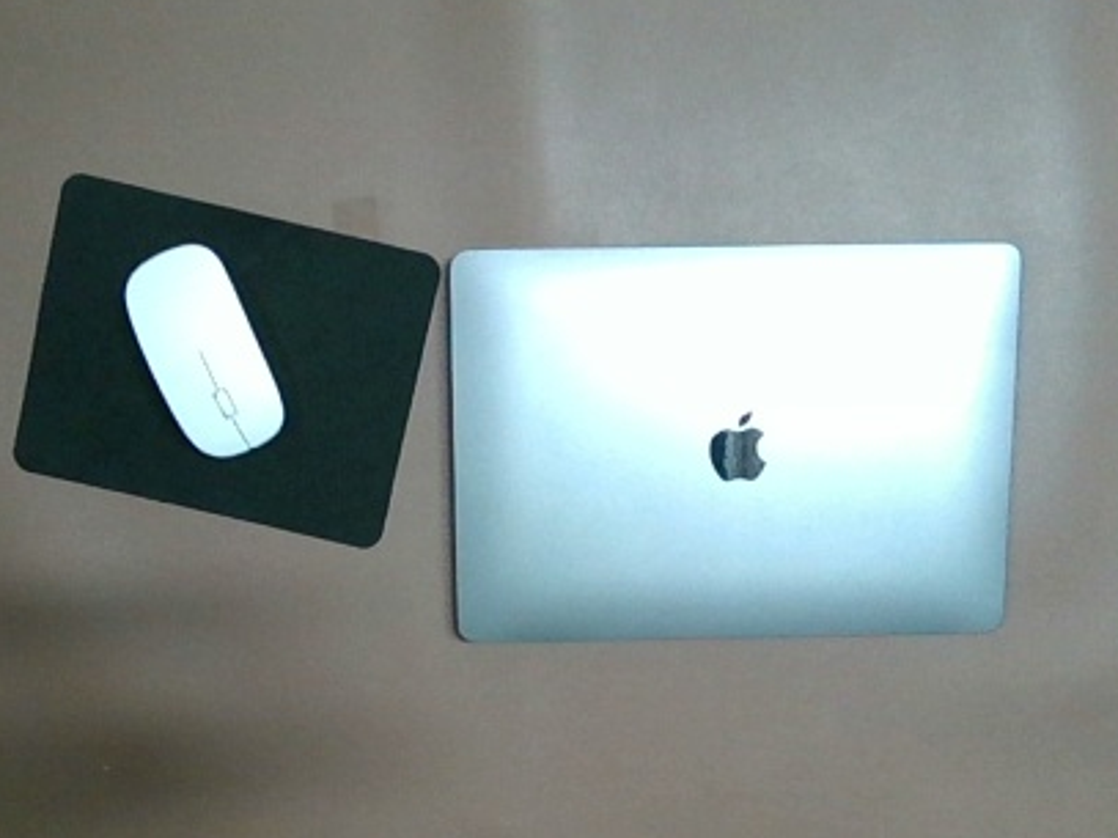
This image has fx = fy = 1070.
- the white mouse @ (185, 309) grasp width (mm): 58
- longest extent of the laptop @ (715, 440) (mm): 302
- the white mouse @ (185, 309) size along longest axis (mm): 113
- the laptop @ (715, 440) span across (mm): 209
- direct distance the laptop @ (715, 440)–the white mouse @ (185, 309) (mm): 290
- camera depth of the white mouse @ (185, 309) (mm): 557
